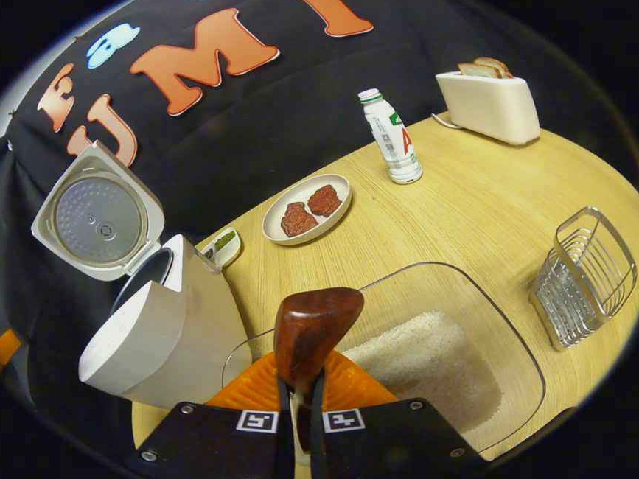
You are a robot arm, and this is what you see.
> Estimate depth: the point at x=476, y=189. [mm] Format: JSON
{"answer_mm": 307}
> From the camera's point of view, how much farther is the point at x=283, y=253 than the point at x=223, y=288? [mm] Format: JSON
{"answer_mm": 94}
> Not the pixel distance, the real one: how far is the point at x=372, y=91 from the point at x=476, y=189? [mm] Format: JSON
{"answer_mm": 235}
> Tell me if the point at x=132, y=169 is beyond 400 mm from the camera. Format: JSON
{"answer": true}
